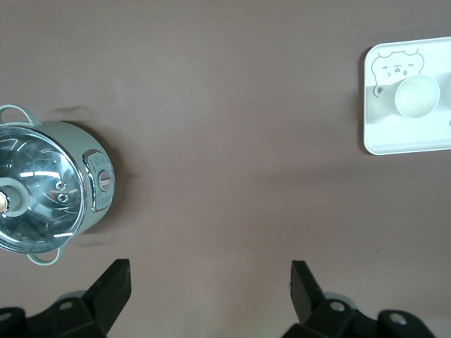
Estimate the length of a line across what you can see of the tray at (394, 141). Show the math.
Real span: about 22.6 cm
Edges: (406, 41), (406, 153)
Span in pixels = 153 - 41 = 112 px
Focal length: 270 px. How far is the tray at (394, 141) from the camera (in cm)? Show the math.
Distance from the camera = focal length * real span / span in pixels = 270 * 22.6 / 112 = 54.5 cm
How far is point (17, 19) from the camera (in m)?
0.55
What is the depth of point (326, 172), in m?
0.60
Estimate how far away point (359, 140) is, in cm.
58.5
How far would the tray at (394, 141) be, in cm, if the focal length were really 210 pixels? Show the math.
Distance from the camera = focal length * real span / span in pixels = 210 * 22.6 / 112 = 42.4 cm
